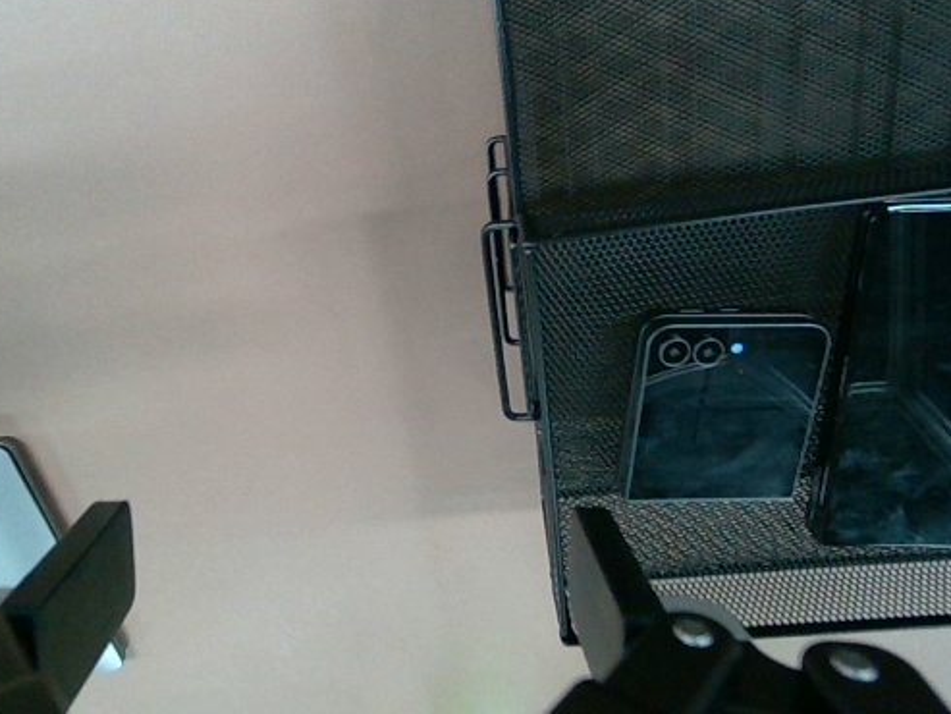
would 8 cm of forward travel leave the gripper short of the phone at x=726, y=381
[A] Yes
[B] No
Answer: [A]
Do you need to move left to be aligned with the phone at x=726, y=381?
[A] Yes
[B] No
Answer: [B]
